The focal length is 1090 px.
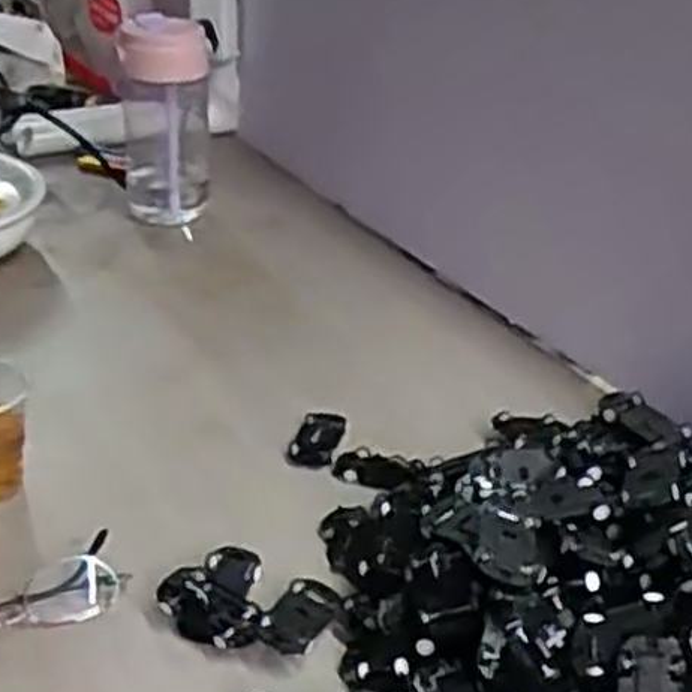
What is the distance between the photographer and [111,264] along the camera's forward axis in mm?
997

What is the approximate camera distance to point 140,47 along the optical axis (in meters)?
0.967

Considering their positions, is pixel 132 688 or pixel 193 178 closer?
pixel 132 688

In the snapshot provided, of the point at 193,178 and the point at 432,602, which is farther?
the point at 193,178

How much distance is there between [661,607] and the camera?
1.685ft

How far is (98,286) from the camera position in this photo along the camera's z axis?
37.71 inches

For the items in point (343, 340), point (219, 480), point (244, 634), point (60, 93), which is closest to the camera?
point (244, 634)

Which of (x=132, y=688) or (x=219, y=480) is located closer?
(x=132, y=688)

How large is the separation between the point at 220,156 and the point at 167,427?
0.541m

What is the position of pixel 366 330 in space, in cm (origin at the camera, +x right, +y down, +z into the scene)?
(1.6, -1.2, 88.6)

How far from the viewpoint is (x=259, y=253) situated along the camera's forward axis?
1020mm

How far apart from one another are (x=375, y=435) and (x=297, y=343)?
0.151 meters

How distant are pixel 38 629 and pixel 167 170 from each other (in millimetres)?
583

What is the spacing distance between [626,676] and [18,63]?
1055 millimetres

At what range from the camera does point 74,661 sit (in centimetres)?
56.6

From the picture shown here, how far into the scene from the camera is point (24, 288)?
92.6cm

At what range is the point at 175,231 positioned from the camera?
1.048 m

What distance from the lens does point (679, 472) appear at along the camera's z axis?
1.945 feet

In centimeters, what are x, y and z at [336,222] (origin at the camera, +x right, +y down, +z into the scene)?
(-1.0, -12.2, 110.3)

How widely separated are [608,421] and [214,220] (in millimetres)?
534

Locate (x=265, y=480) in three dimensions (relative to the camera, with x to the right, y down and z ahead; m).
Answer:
(-0.053, 0.088, 0.713)

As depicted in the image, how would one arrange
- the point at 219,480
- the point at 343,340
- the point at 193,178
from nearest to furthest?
the point at 219,480 → the point at 343,340 → the point at 193,178

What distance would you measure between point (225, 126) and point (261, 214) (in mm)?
168
